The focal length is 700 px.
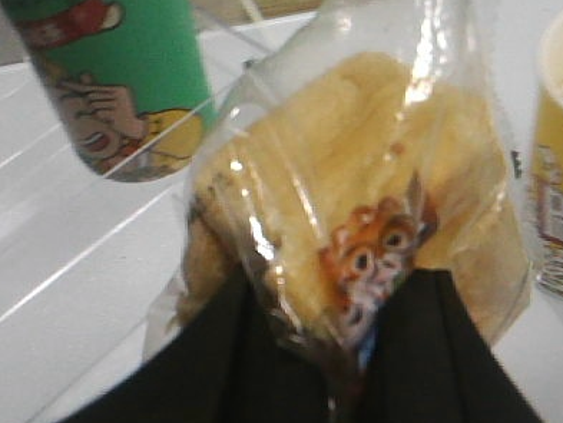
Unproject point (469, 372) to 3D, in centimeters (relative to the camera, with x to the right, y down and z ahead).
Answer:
(2.3, 2.0, 8.6)

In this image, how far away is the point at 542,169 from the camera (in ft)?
1.262

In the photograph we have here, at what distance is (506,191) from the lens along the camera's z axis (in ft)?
0.420

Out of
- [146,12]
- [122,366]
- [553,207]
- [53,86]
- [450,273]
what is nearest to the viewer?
[450,273]

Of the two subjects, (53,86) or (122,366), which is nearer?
(53,86)

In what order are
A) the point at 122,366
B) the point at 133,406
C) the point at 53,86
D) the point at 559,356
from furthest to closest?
the point at 122,366 → the point at 559,356 → the point at 53,86 → the point at 133,406

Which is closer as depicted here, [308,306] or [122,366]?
[308,306]

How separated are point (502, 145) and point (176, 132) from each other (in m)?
0.190

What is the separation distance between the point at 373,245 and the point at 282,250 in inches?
0.53

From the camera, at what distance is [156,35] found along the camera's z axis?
0.843 feet

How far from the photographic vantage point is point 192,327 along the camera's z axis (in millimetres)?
93

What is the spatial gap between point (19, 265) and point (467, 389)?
505 millimetres

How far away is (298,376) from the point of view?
9.0 centimetres

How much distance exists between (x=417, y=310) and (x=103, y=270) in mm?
453

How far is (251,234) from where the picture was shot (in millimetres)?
102

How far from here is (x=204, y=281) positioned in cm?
11.7

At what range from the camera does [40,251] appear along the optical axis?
0.547 m

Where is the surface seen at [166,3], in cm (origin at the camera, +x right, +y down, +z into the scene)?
(-4.1, -7.5, 25.4)

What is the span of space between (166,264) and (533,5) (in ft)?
1.338

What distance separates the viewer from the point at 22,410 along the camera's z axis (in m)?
0.471

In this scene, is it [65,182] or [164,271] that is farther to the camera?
[65,182]

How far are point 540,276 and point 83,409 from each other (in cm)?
43.1

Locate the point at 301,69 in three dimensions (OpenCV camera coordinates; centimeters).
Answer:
(0.4, -2.7, 13.1)
